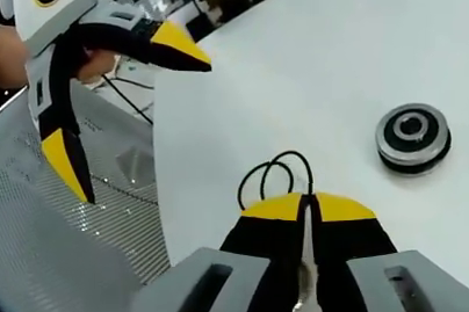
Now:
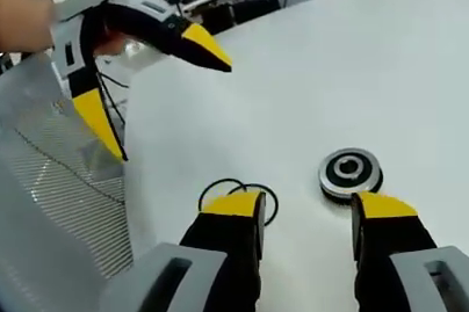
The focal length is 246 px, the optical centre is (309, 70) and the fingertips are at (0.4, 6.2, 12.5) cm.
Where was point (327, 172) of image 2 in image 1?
[386, 134]
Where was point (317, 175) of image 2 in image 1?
[374, 140]
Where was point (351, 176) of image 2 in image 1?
[414, 138]
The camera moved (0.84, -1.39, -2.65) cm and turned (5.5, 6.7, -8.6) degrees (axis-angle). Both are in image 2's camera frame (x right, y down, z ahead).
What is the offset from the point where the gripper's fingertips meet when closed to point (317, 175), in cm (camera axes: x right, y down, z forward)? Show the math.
Same point in image 1: (374, 140)
Lens distortion: too large to triangulate
Depth ≈ 17.5 cm
Right of the camera ≈ 0.6 cm
Down from the camera ≈ 8.0 cm
From the fingertips = (right, down, depth) - fingertips = (0.6, 8.0, 17.5) - (0.4, 6.2, 12.5) = (0.2, 1.8, 5.0) cm
If I closed now, would that point be between the fingertips? no
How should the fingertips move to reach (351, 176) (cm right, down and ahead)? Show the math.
Same point in image 1: (414, 138)
Lens distortion: too large to triangulate
Depth ≈ 14.7 cm
Right of the camera ≈ 2.7 cm
Down from the camera ≈ 6.9 cm
From the fingertips = (right, down, depth) - fingertips = (2.7, 6.9, 14.7) - (0.4, 6.2, 12.5) = (2.3, 0.7, 2.2) cm
If I closed now, would that point be between the fingertips? no
